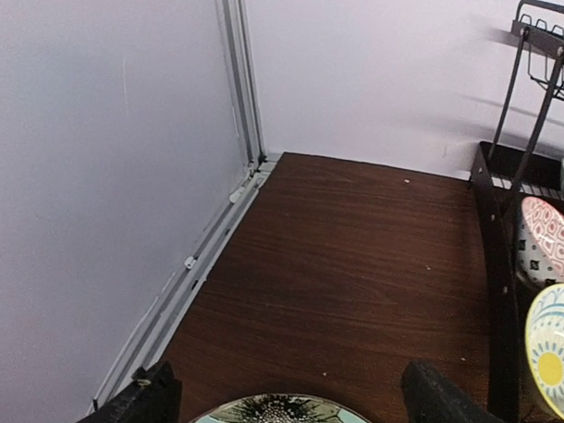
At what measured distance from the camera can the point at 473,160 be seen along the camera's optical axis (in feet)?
1.25

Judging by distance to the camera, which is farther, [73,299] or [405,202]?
[405,202]

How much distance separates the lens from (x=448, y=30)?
1.012 feet

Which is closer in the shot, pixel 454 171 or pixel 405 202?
pixel 405 202

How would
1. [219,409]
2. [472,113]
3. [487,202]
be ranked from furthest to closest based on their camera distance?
[472,113] > [487,202] > [219,409]

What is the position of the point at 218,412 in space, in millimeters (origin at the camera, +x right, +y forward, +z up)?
(-50, 201, -153)

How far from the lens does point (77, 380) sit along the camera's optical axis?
23.1 cm

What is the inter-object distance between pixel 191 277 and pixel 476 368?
1.034 ft

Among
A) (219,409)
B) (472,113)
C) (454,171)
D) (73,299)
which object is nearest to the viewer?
(219,409)

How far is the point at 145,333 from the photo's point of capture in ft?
1.00

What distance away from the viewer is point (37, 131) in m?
0.19

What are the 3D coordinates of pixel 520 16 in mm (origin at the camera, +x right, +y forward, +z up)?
(286, 249, 241)

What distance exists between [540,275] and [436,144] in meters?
0.27

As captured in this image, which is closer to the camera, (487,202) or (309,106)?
(487,202)

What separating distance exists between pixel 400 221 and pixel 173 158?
0.29m

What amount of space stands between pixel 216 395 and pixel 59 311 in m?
0.16

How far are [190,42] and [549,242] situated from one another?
18.70 inches

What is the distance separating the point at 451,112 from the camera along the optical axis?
37.9cm

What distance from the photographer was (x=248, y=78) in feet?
1.46

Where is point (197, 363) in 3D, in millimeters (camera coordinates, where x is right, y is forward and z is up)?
(-79, 256, -139)

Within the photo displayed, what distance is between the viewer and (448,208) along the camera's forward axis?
37.7 centimetres

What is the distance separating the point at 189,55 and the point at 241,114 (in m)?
0.15

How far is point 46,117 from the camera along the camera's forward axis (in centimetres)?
19.1
